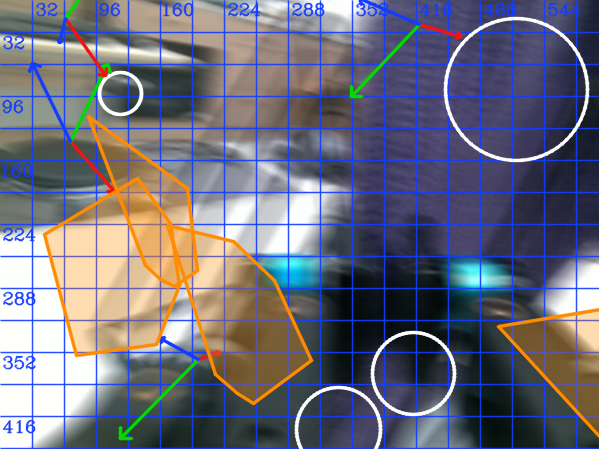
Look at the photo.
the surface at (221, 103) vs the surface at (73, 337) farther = the surface at (221, 103)
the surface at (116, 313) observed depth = 244 millimetres
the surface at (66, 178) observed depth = 952 millimetres
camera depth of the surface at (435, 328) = 81 millimetres
